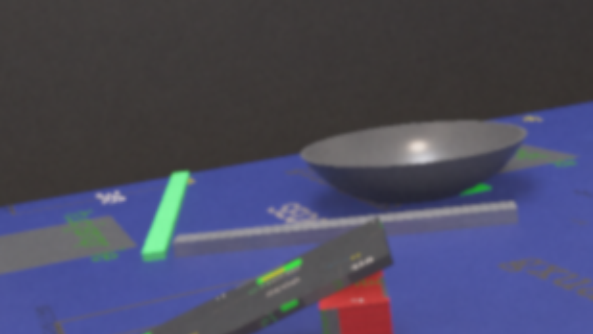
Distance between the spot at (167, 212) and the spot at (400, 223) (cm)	21.9cm
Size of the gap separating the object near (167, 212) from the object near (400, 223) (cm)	0.7cm
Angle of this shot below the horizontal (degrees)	11°
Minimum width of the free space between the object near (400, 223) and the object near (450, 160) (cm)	3.3cm
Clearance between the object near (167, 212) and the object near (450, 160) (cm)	11.0cm
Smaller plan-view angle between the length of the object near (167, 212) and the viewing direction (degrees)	2°
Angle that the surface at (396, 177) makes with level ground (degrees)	52°
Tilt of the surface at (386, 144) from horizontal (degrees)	50°
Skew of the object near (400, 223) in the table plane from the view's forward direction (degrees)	85°
